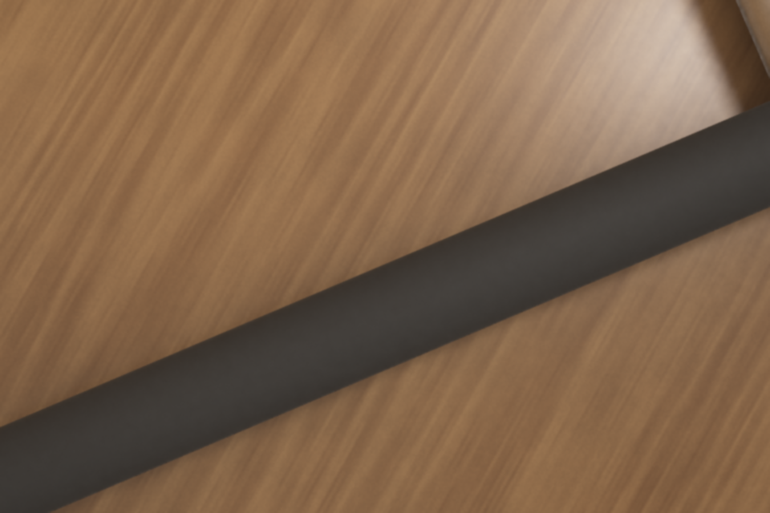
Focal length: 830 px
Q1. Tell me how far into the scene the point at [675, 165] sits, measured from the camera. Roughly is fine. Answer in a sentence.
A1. From where the picture was taken, the point at [675, 165] is about 0.20 m away.

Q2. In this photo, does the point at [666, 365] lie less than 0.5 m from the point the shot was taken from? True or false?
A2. True

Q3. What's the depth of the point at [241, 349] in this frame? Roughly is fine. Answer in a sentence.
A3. The camera sees the point at [241, 349] at a depth of 0.20 m.

